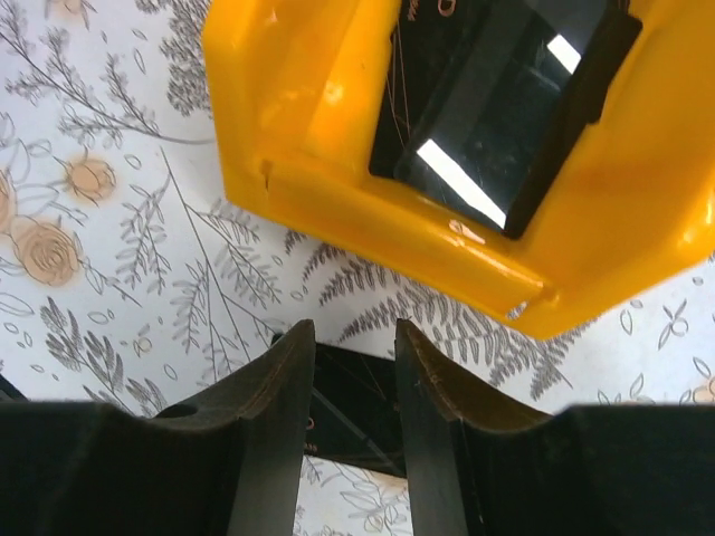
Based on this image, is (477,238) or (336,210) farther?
(477,238)

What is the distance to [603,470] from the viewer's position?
0.103ft

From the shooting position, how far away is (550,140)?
6.17 inches

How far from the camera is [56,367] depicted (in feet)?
0.651

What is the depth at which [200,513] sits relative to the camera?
0.054 metres

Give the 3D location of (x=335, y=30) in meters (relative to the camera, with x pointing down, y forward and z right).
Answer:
(-0.084, 0.151, -0.008)

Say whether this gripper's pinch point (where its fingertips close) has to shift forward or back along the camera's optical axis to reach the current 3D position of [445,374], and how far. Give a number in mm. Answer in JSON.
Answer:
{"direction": "back", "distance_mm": 53}

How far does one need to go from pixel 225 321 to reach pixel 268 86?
10.6 cm

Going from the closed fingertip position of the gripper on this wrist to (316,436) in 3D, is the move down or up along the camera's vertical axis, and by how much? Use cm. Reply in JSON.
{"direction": "down", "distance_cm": 5.3}

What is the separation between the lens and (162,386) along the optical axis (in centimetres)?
19.6

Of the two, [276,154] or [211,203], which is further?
[211,203]

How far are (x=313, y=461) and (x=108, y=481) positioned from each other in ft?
0.579

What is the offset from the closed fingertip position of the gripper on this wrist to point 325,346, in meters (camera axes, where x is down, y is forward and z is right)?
(0.012, 0.038, -0.012)

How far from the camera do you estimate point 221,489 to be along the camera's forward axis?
0.057 m

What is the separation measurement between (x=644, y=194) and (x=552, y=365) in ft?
0.305

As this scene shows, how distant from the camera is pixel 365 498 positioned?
0.653ft

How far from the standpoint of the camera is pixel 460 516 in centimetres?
6.3

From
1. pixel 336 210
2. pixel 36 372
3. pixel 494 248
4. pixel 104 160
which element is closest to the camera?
pixel 336 210

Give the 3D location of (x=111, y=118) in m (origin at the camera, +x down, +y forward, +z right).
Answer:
(-0.062, 0.176, -0.100)

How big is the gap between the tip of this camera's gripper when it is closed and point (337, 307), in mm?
36

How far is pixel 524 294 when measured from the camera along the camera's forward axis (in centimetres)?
13.4

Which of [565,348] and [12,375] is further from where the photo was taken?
[12,375]

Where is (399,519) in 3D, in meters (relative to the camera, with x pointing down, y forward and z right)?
(0.114, 0.200, 0.019)

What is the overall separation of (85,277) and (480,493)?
7.54 inches

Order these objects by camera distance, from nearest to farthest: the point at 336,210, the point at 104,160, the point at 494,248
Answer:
the point at 336,210 < the point at 494,248 < the point at 104,160

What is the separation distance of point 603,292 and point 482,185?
6.2 cm

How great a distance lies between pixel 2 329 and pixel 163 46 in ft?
0.478
